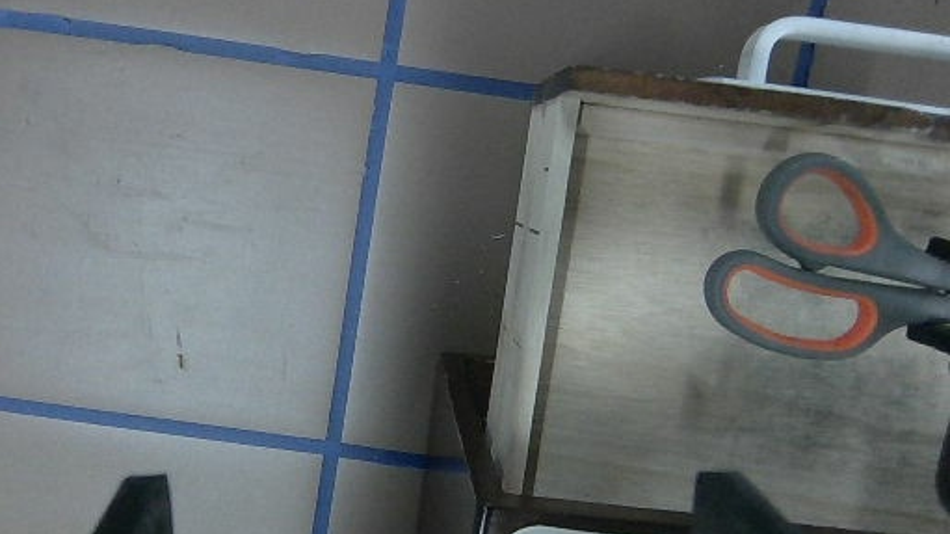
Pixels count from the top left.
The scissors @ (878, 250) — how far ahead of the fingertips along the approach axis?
22.4 cm or so.
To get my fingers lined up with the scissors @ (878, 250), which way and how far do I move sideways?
My estimate is 20.2 cm right.
